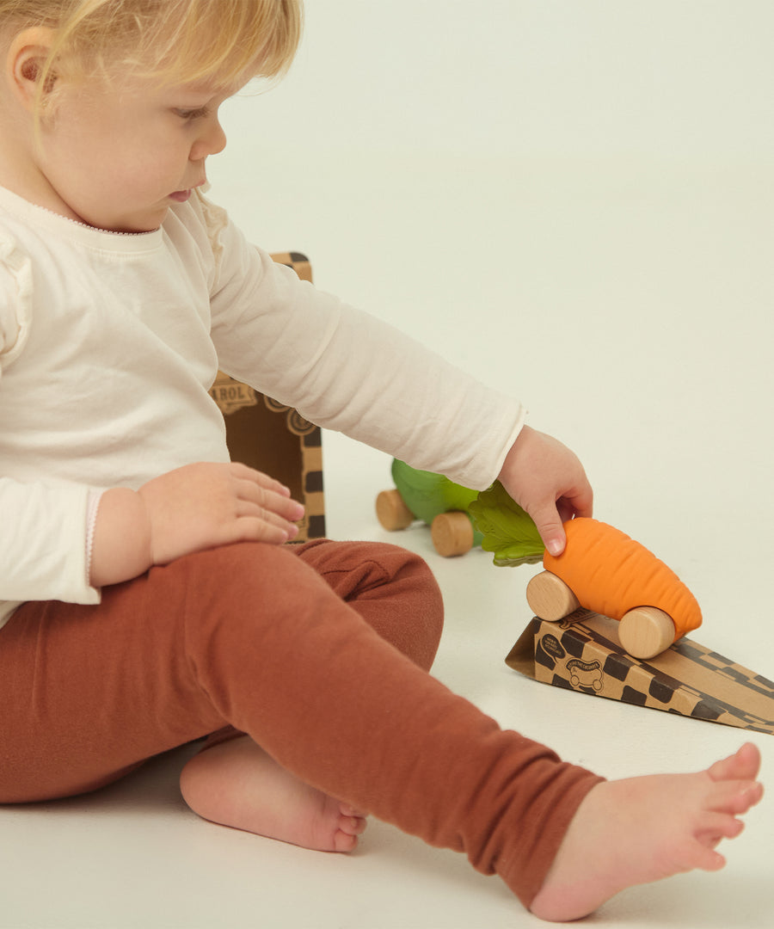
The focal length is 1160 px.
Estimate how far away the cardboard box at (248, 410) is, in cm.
138.1
